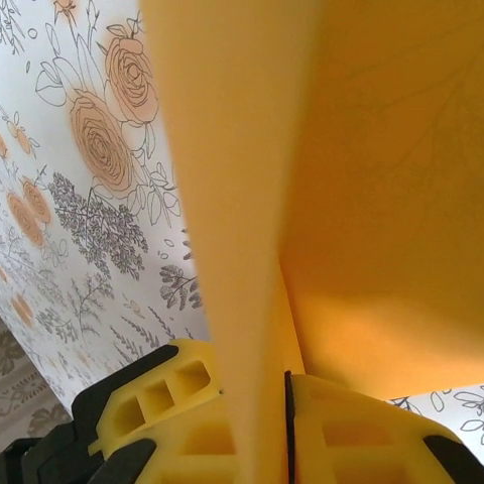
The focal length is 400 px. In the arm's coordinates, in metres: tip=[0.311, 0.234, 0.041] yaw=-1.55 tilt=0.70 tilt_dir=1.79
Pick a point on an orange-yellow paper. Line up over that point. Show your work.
Orange-yellow paper: at (419, 135)
Spot straight below the gripper: (348, 326)
Gap right in the image ≈ 0.010 m
Gap up in the image ≈ 0.056 m
Image right, in the arm's axes = (cos(yaw), sin(yaw)) = (cos(-1.55), sin(-1.55)) = (0.021, -1.000)
Image up, in the arm's axes = (-sin(yaw), cos(yaw)) = (1.000, 0.021)
Move = gap right × image right + gap up × image up = 0.010 × (0.021, -1.000) + 0.056 × (1.000, 0.021) = (0.056, -0.009) m
New position = tip + move = (0.311, 0.234) + (0.056, -0.009) = (0.367, 0.225) m
Length of the move = √(0.056² + (-0.009)²) = 0.057 m
Lined up before moving (within 0.02 m)? 0.057 ≥ 0.02, so no
